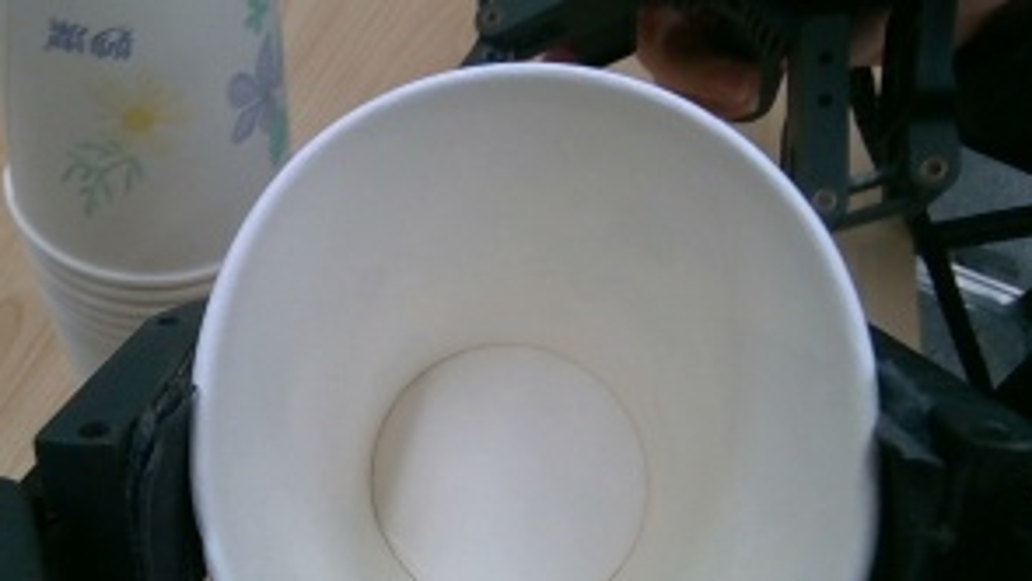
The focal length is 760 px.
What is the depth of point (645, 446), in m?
0.123
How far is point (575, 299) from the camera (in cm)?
11.6
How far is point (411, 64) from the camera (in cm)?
39.3
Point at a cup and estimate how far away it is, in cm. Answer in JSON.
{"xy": [519, 442], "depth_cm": 12.9}
